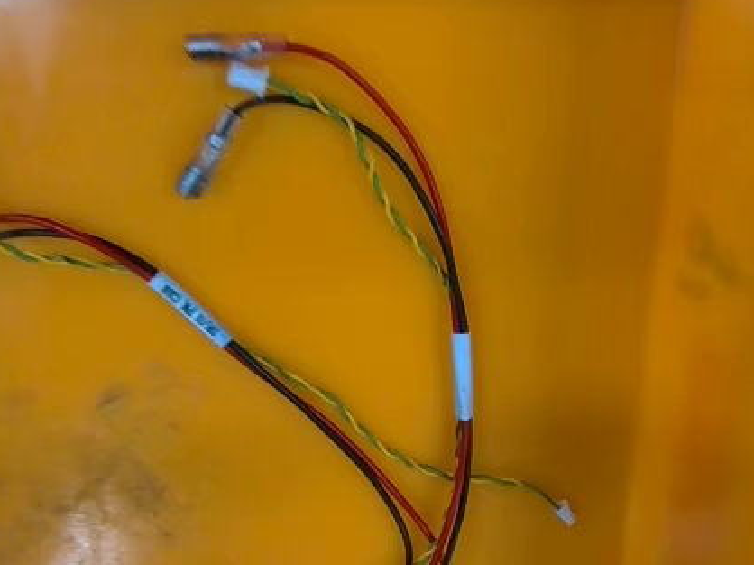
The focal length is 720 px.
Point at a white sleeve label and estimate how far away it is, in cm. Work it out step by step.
Position in the image: (168, 289)
Edge pixels: (153, 276), (228, 341)
Size in pixels = sqrt((228 - 153)^2 + (341 - 276)^2) = 99 px
Real size: about 2.4 cm
Depth = focal length * real size / size in pixels = 720 * 2.4 / 99 = 17.5 cm
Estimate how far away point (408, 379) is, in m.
0.183
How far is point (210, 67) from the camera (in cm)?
15.9
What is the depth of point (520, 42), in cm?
16.2
